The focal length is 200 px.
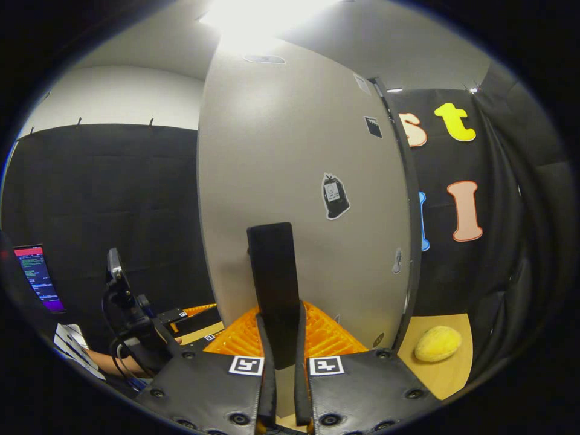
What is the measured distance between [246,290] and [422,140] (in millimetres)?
1077

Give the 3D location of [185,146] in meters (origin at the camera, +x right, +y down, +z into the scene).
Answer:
(-0.562, -0.438, 0.865)

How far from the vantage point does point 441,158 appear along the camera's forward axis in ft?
2.295

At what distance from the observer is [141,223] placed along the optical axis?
688mm

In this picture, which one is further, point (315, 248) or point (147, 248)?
point (147, 248)

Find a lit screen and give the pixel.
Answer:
(35, 277)

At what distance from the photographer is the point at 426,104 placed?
705 millimetres

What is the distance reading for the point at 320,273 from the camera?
168mm

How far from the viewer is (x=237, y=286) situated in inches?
4.87

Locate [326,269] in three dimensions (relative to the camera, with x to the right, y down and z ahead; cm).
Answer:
(3.5, 5.6, 17.4)

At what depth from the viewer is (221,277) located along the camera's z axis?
0.118 meters

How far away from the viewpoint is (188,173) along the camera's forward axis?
0.869 m

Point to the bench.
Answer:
(443,374)

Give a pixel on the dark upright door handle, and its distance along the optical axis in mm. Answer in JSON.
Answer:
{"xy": [273, 272], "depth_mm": 113}

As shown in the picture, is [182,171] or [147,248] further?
[182,171]

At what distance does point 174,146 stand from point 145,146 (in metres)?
0.166

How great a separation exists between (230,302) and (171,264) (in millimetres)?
838

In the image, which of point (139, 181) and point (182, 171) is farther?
point (182, 171)

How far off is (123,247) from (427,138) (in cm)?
158.5

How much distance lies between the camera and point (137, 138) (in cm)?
68.4
